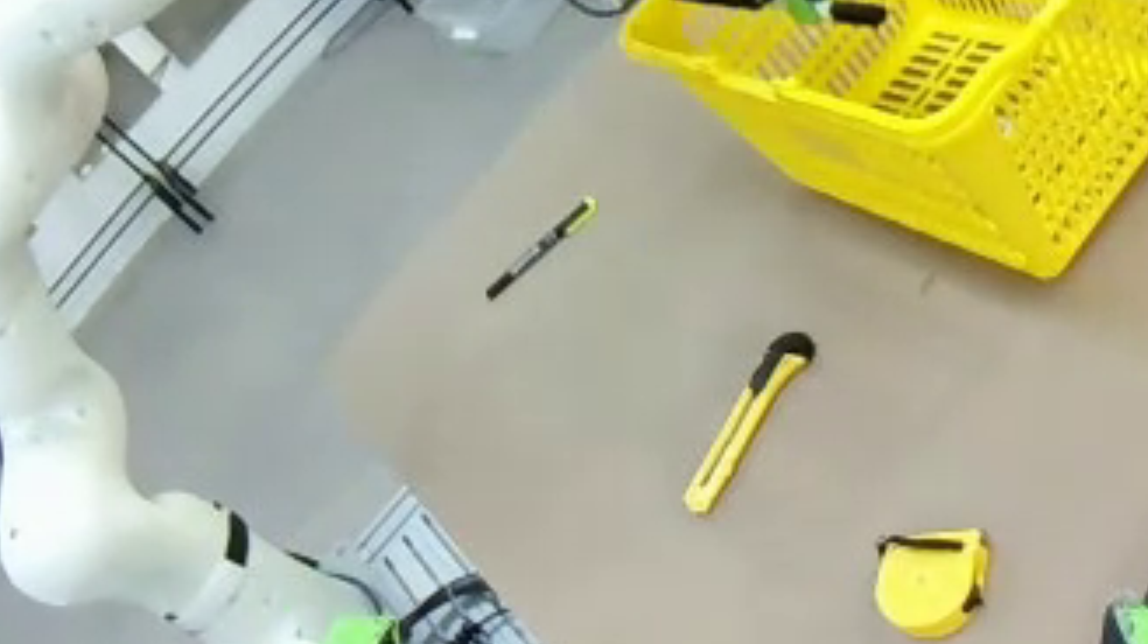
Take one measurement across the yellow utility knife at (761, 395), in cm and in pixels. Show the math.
Physical span ≈ 14.2 cm
Edges: (689, 504), (803, 333)
Span in pixels = √((803 - 689)² + (504 - 333)²) = 206 px
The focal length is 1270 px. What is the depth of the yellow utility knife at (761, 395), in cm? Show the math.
Depth = focal length × physical span / span in pixels = 1270 × 14.2 / 206 = 87.5 cm
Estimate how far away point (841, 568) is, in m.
0.747
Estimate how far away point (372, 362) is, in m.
1.193
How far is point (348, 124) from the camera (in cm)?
389.3
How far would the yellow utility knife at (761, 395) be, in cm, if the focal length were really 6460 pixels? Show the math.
Depth = focal length × physical span / span in pixels = 6460 × 14.2 / 206 = 445.3 cm
